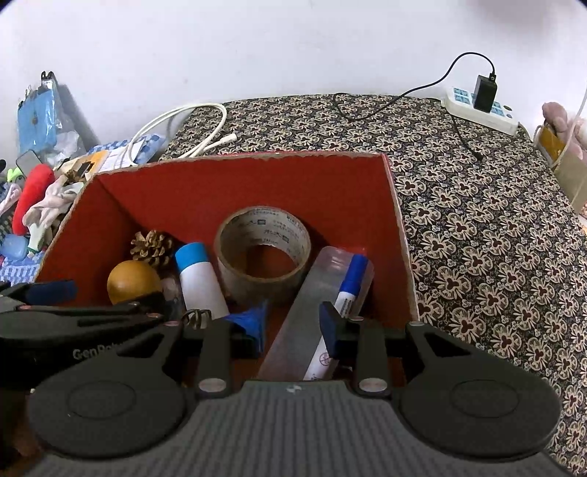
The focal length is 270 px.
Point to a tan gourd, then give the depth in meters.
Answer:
(132, 284), 0.214 meters

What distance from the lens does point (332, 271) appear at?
8.59 inches

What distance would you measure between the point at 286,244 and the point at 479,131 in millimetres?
445

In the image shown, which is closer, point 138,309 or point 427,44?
point 138,309

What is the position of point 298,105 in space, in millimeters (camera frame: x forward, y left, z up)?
(501, -7, 266)

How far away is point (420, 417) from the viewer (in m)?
0.04

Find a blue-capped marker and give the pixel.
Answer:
[350, 283]

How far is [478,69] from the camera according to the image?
0.41m

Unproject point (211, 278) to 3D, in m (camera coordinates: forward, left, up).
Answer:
(0.266, 0.084, -0.040)

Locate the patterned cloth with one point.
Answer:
(495, 239)

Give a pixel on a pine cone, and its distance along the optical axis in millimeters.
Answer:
[152, 248], 273 millimeters

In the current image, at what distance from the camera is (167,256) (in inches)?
11.21

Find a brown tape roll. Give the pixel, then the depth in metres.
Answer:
[257,290], 0.219 metres

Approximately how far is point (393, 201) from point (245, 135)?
359 millimetres

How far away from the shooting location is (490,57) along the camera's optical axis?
376 mm

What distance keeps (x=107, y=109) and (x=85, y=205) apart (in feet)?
1.77

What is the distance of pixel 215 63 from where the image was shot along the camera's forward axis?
475 millimetres

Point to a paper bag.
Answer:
[569, 173]

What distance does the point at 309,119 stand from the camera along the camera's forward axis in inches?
18.23

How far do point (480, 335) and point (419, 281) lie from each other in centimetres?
9.1

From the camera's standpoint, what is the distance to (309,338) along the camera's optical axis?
189 millimetres

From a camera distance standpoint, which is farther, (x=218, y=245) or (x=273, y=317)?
(x=273, y=317)
